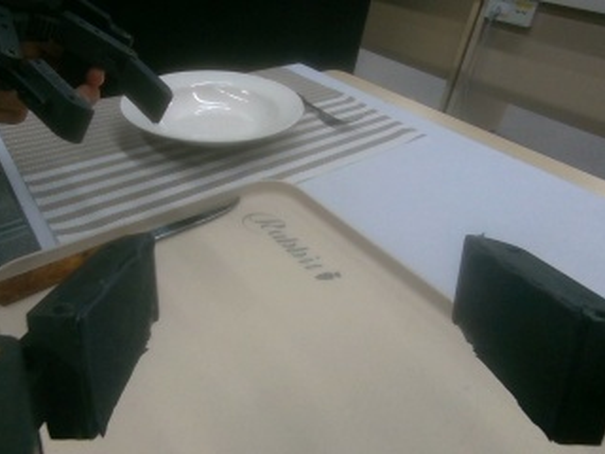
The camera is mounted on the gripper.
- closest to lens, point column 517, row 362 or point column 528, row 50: point column 517, row 362
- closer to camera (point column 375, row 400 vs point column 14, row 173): point column 375, row 400
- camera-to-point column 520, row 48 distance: 160.1 cm
